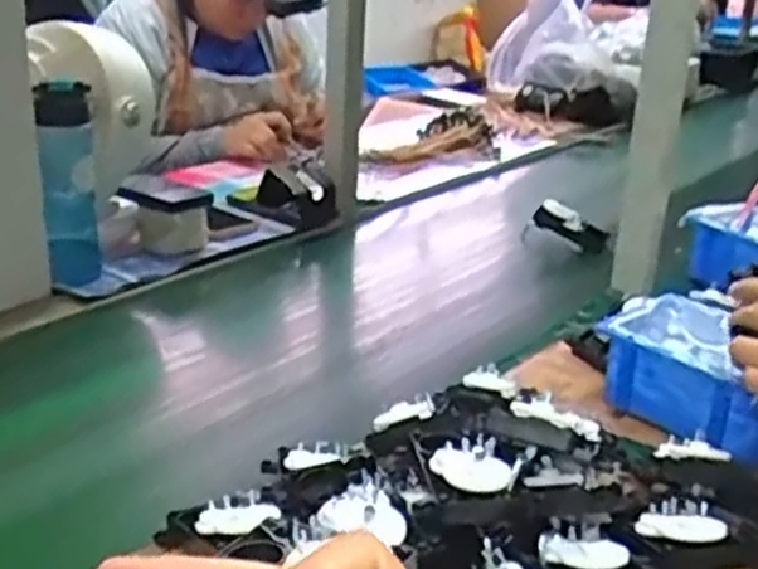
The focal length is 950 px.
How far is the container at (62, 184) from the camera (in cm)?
103.8
